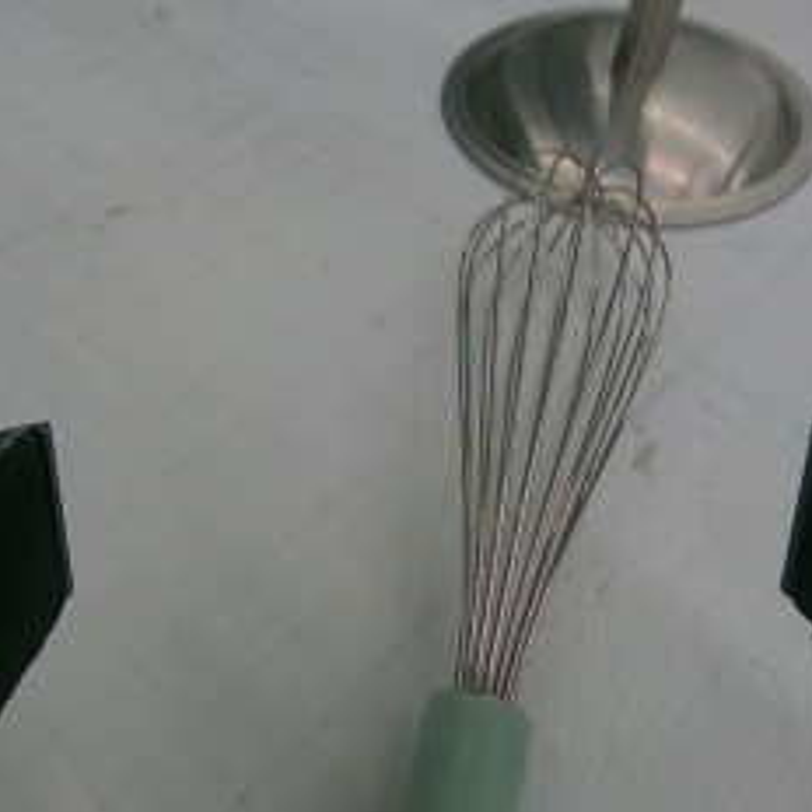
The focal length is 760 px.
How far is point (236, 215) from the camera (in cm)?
27.7
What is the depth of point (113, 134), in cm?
30.9
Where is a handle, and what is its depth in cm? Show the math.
Location: (474, 736)
Endpoints: (413, 762), (520, 781)
Size in pixels = √((520 - 413)² + (781 - 762)²) = 109 px
Real size ≈ 2.0 cm
Depth = focal length × real size / size in pixels = 760 × 2.0 / 109 = 13.9 cm
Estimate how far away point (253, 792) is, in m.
0.166
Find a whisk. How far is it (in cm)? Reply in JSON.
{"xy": [561, 288], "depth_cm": 24.9}
